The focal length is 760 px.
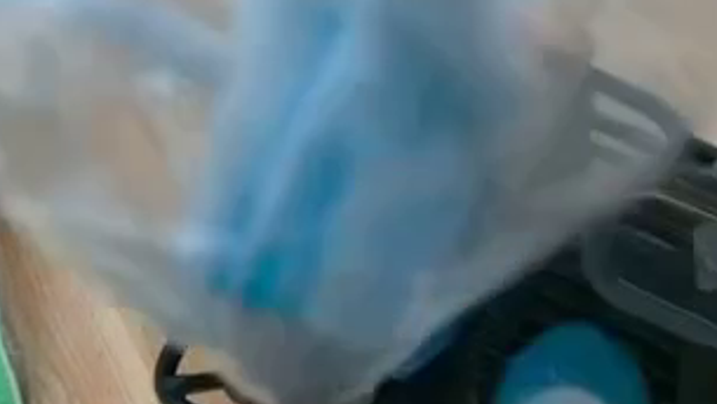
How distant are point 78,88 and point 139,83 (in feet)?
0.063

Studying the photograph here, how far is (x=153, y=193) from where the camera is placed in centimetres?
23.2

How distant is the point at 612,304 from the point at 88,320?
171 mm

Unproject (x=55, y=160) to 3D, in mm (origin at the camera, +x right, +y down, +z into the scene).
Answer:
(-85, -11, 242)

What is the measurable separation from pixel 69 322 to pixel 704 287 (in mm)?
187

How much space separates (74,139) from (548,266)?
6.84 inches

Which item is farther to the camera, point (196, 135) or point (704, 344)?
point (196, 135)

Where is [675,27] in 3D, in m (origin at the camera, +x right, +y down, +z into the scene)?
(0.085, -0.048, 0.196)

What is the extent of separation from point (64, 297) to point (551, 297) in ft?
0.556

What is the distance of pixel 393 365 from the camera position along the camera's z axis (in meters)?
0.099

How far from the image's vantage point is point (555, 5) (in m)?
0.206

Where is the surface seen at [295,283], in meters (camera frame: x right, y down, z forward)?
(-0.008, 0.011, 0.102)

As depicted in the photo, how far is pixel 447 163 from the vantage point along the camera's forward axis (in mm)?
104

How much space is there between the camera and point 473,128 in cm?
10.6

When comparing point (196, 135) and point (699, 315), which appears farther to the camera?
point (196, 135)

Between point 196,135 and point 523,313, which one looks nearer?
point 523,313

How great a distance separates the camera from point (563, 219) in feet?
0.351

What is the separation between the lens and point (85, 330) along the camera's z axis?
0.233 meters

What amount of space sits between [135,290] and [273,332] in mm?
138

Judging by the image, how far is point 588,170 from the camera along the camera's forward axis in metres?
0.106

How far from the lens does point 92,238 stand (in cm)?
23.6
